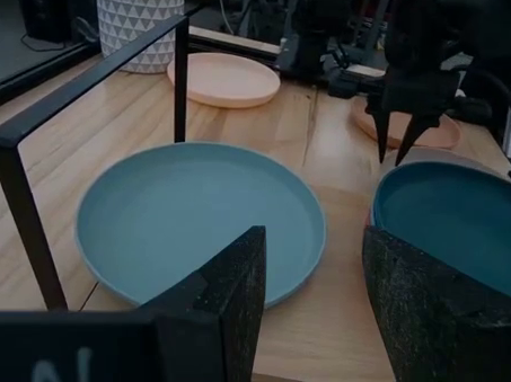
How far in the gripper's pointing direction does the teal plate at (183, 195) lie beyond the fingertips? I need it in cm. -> 19.2 cm.
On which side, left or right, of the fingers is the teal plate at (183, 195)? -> Left.
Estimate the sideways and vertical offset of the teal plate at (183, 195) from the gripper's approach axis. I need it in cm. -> Left 9.9 cm and down 6.1 cm.
